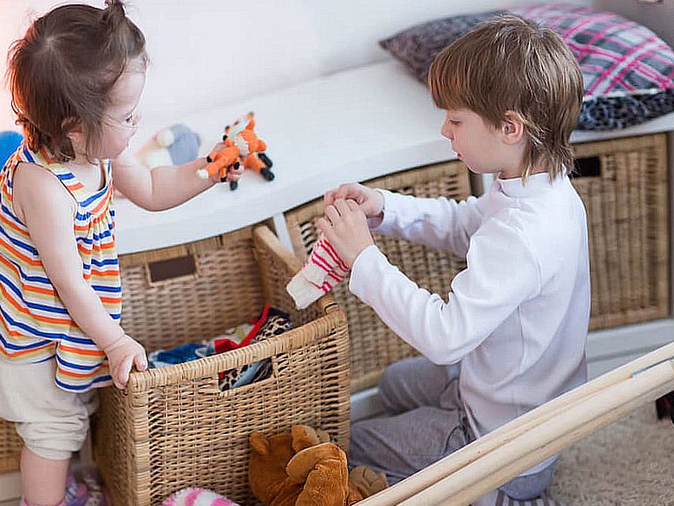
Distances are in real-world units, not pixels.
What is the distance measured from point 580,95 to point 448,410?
51cm

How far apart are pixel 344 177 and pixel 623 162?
515 mm

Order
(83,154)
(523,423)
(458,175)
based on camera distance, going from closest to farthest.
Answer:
(523,423)
(83,154)
(458,175)

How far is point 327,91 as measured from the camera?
1.85m

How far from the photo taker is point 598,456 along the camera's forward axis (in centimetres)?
163

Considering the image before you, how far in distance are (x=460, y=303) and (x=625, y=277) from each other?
2.22ft

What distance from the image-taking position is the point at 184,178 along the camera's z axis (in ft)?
4.73

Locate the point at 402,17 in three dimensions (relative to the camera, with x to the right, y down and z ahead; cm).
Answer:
(13, -47, 196)

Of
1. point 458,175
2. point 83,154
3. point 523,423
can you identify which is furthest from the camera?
point 458,175

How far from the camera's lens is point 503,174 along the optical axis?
1343mm

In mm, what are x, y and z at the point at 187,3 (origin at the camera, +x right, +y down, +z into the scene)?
(-268, -448, 1770)

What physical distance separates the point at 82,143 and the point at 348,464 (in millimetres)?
624

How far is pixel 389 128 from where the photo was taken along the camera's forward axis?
5.53 feet

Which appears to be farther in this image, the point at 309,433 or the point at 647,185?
the point at 647,185

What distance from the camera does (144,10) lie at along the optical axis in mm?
1740

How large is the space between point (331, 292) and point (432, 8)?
27.5 inches

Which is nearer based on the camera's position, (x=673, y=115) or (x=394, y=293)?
(x=394, y=293)

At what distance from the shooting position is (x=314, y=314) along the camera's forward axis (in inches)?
56.3

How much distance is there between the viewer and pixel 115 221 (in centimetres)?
148

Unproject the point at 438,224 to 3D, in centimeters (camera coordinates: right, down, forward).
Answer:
(15, -4, 149)

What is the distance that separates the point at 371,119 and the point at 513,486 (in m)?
0.66

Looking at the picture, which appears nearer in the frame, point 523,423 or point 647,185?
point 523,423

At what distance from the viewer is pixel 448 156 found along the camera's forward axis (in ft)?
5.38
